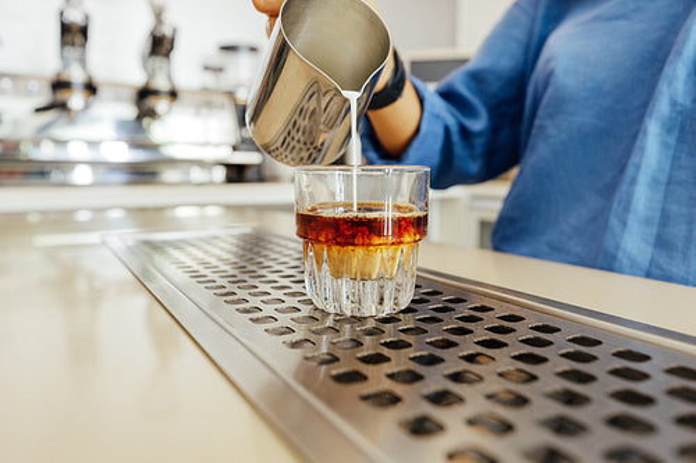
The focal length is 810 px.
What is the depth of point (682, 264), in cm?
67.7
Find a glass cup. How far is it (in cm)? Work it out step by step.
Position in the image: (361, 234)
Endpoints: (359, 316), (364, 166)
Apparent size = √((364 - 359)² + (316 - 166)²) = 150 px
Actual size ≈ 8.7 cm
Depth = focal length · actual size / apparent size = 810 · 8.7 / 150 = 47.0 cm
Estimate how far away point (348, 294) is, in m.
0.468
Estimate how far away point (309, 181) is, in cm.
47.9
